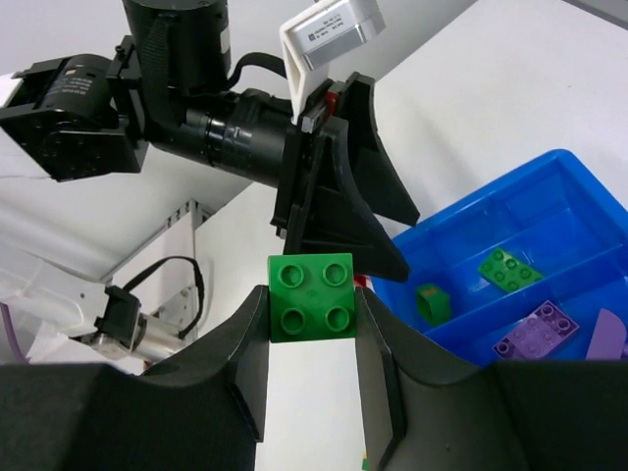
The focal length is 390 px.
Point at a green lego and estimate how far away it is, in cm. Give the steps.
Location: (312, 301)
Edges: (310, 255), (313, 339)
Size in the image = sqrt((313 - 310)**2 + (339 - 255)**2) = 84 px
True size ~ 3.1 cm
Distance from the camera = focal length * true size / size in the image = 390 * 3.1 / 84 = 14.4 cm
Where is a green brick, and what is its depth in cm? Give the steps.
Location: (433, 299)
Edges: (418, 307), (448, 302)
Size in the image = sqrt((448 - 418)**2 + (307 - 302)**2) = 30 px
True size ~ 3.0 cm
Distance from the camera = focal length * true size / size in the image = 390 * 3.0 / 30 = 39.0 cm
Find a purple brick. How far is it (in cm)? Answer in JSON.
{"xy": [548, 326], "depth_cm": 31.7}
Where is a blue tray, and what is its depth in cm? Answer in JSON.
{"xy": [548, 211], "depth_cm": 36.8}
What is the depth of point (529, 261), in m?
0.37
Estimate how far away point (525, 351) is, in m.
0.32
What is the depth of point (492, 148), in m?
0.46
